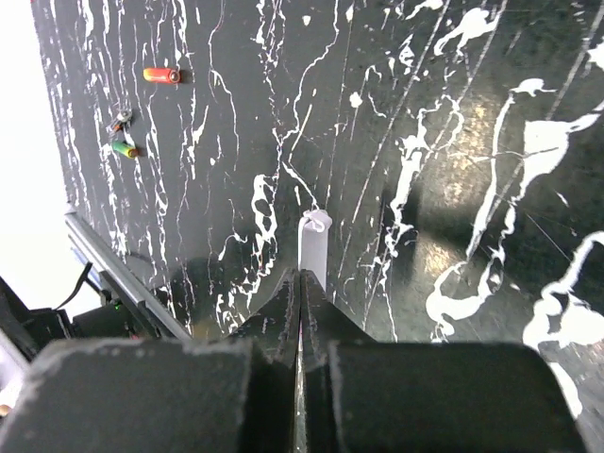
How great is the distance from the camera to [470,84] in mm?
132

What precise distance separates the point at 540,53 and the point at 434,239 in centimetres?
7.5

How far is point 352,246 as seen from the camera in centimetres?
19.2

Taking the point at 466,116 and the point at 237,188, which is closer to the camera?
the point at 466,116

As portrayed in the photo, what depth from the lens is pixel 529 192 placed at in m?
0.127

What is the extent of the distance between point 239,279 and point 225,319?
0.055m

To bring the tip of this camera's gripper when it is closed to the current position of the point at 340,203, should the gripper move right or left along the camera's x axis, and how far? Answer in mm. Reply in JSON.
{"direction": "right", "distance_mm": 20}

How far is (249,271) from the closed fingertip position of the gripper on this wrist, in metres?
0.127

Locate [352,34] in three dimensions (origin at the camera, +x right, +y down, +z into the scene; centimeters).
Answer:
(2.1, -8.6, 16.2)

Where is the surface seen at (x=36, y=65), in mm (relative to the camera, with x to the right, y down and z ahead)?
(-418, -256, 567)

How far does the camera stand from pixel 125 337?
48.8 centimetres

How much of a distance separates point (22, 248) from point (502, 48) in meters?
0.792

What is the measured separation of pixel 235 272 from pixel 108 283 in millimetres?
348

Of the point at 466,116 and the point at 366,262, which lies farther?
the point at 366,262

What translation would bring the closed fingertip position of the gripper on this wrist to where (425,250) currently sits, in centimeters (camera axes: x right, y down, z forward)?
(5.4, -1.1, 1.3)

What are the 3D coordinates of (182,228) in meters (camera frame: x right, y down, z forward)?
(-0.112, -0.002, 0.335)

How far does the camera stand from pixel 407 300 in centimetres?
17.5

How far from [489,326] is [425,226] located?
48mm

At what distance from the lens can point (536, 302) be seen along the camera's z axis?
0.134 m

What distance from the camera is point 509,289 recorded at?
14.0 centimetres

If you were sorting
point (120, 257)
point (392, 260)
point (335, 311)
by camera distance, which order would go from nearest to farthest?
point (335, 311) → point (392, 260) → point (120, 257)

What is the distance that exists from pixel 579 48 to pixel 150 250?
0.402 meters

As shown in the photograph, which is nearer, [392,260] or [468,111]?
[468,111]

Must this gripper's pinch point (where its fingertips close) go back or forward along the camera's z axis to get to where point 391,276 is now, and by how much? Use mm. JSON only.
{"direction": "forward", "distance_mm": 29}

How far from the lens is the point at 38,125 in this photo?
59.9cm

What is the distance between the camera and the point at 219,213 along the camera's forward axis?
0.281 meters

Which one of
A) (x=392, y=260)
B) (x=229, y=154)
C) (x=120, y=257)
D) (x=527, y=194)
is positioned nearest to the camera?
(x=527, y=194)
